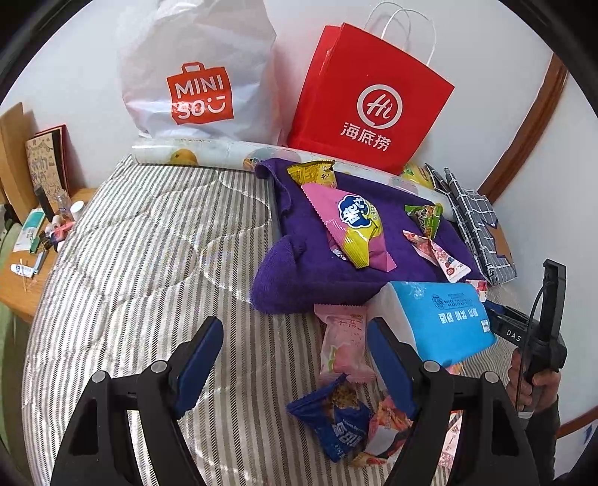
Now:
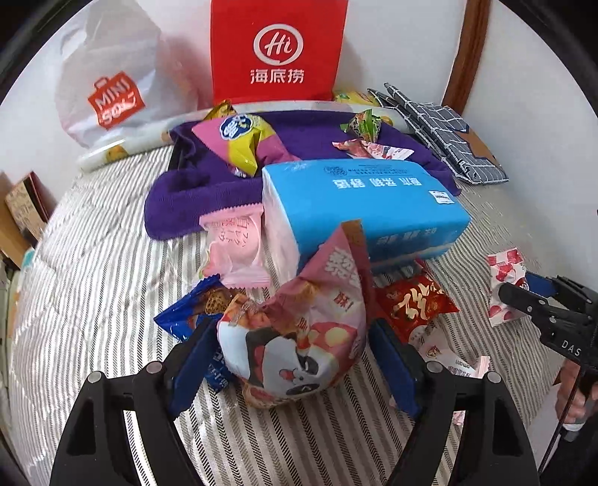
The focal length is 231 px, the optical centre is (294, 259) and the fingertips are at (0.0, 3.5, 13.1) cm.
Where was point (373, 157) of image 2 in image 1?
[438, 262]
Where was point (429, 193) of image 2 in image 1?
[481, 323]
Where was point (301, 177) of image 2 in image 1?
[421, 307]
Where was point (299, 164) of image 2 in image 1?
[416, 289]
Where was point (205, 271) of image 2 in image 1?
[334, 367]
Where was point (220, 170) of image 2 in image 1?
[321, 243]
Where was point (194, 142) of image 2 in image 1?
[290, 193]
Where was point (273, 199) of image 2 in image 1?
[397, 317]
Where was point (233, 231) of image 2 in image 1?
[352, 332]
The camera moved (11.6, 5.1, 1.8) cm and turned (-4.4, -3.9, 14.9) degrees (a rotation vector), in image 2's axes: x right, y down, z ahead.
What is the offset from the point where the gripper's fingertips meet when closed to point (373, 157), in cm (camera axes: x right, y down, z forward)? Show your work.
Same point in image 1: (438, 262)
Lens distortion: too large to triangulate
Depth by eye: about 23.6 cm
Right of the camera: about 9.2 cm
Down from the camera: about -11.8 cm
From the fingertips = (right, down, depth) - fingertips = (9.2, -11.8, 23.6) - (0.0, 3.5, 13.1) = (9.2, -15.3, 10.5) cm
Between the fingers? no
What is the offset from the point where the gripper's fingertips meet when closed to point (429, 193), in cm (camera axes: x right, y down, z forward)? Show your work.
Same point in image 1: (481, 323)
Lens distortion: too large to triangulate
Depth by eye: about 14.9 cm
Right of the camera: about 10.3 cm
Down from the camera: about -5.0 cm
From the fingertips = (right, down, depth) - fingertips = (10.3, -5.0, 14.9) - (0.0, 3.5, 13.1) = (10.3, -8.5, 1.8) cm
Between the fingers? no
